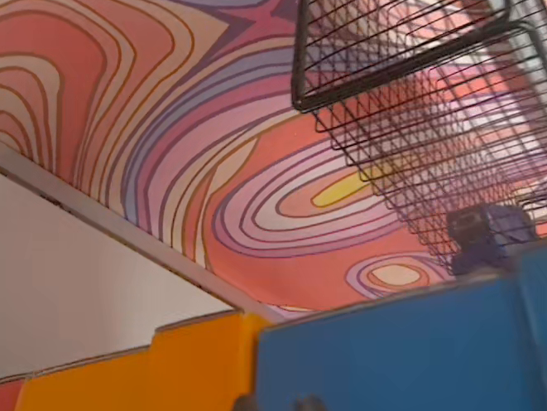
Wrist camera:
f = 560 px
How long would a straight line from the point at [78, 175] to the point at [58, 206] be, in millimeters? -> Approximately 35 millimeters.
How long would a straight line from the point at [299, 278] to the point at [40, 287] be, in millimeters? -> Approximately 343 millimeters.
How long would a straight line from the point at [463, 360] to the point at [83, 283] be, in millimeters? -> Approximately 480 millimeters.
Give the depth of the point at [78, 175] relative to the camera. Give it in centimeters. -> Approximately 57.9 centimeters.
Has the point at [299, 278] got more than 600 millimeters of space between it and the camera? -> Yes.
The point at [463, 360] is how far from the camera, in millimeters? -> Approximately 134 millimeters.
